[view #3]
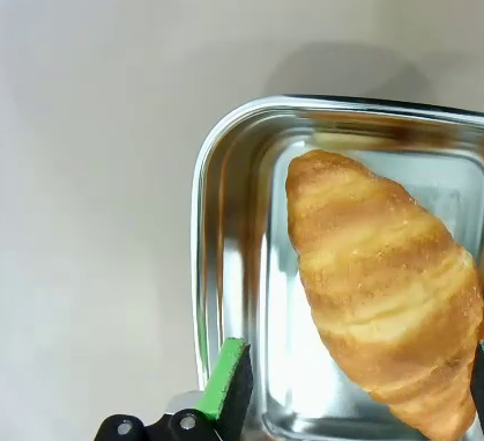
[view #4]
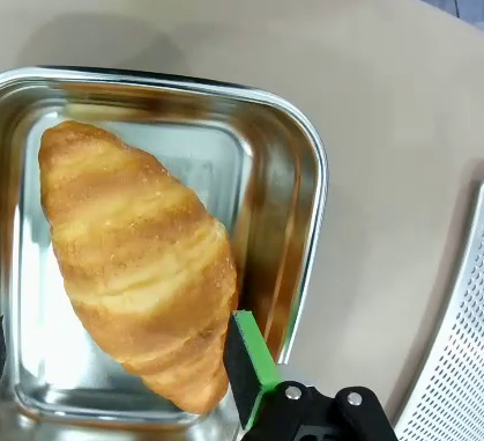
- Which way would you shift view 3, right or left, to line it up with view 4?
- left
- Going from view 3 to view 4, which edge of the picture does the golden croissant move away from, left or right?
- right
